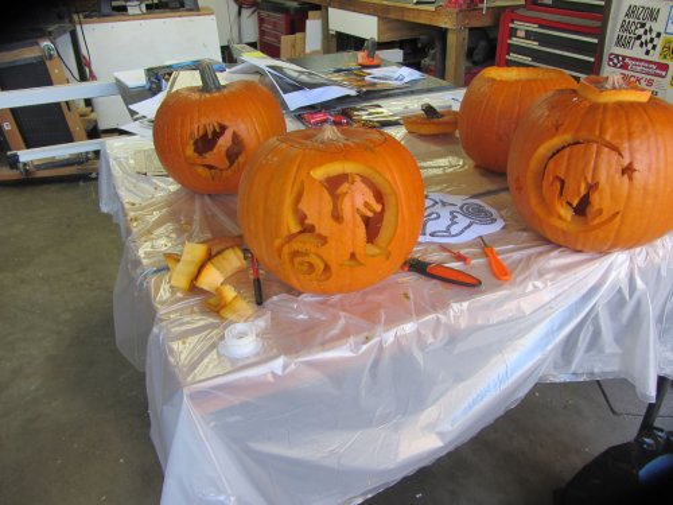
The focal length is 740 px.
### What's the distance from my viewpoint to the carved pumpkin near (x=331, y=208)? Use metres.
1.21 m.

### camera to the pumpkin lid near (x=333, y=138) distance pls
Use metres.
1.27 m.

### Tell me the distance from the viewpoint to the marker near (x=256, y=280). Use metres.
1.31 m.

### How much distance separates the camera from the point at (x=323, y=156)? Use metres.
1.22 m.

